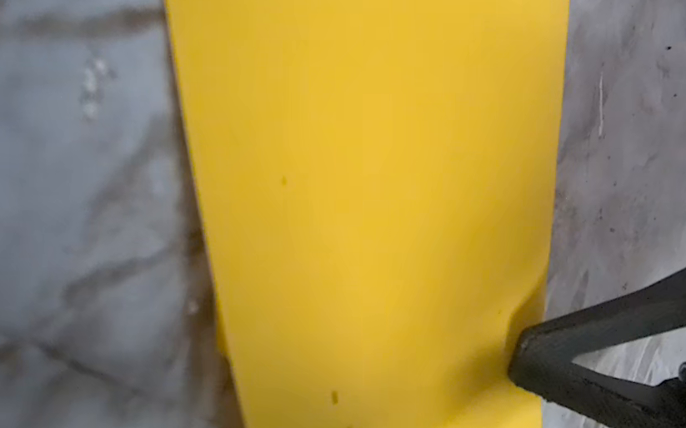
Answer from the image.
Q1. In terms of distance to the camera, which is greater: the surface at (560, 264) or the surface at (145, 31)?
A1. the surface at (560, 264)

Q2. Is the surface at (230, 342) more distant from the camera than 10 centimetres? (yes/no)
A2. no

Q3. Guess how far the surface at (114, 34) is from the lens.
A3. 6.9 centimetres

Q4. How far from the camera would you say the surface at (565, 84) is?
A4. 14.8 centimetres

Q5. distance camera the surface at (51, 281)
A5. 6.6 centimetres

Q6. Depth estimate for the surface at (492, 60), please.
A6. 11.8 centimetres

